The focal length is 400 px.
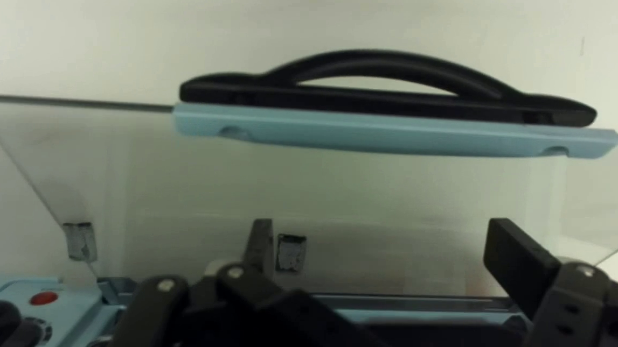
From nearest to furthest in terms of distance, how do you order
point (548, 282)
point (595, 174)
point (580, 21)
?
1. point (548, 282)
2. point (580, 21)
3. point (595, 174)

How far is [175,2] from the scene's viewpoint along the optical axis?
0.231m

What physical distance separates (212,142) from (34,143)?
0.107 metres

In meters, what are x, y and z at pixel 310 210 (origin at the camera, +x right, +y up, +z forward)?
(0.001, -0.025, 0.265)

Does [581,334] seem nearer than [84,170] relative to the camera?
Yes

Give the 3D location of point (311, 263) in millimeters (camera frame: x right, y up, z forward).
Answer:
(2, -63, 273)

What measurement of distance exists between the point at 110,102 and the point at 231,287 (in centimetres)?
18.1

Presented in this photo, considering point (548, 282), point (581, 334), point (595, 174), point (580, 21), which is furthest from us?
point (595, 174)

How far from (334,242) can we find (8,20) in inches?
9.36

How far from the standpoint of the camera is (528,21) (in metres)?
0.253

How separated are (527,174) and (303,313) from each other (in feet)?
0.792

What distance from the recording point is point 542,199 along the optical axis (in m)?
0.280

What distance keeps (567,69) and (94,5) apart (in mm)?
296

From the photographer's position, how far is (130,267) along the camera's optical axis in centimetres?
26.0

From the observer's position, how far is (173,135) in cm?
24.6

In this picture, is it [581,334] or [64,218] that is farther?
[64,218]

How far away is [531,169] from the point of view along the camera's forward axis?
10.80 inches

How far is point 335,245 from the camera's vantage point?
0.893ft

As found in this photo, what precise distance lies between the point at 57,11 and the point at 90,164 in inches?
3.56

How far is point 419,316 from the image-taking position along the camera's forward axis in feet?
0.797

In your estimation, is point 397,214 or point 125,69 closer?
point 125,69

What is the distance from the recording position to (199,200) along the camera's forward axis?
0.256 meters

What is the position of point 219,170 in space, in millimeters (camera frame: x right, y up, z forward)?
(-58, 2, 254)
